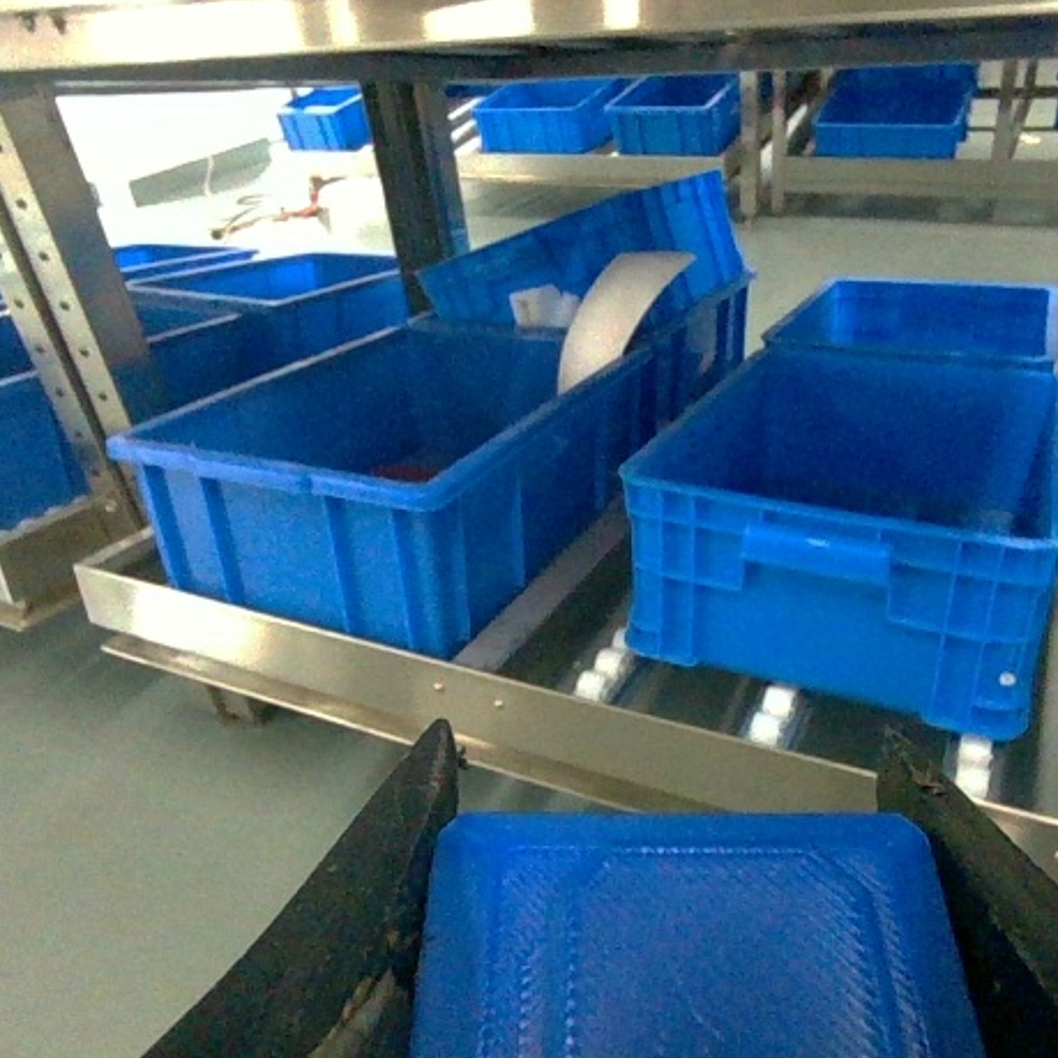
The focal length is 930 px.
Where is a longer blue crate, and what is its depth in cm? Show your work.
Position in the image: (764, 570)
Edges: (626, 464), (1057, 565)
Size in the image = sqrt((1057 - 626)^2 + (565 - 464)^2) = 443 px
Physical size ≈ 31.6 cm
Depth = focal length * physical size / size in the image = 930 * 31.6 / 443 = 66.3 cm
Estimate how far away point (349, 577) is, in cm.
77.4
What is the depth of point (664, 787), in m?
0.699
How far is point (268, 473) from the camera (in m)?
0.744
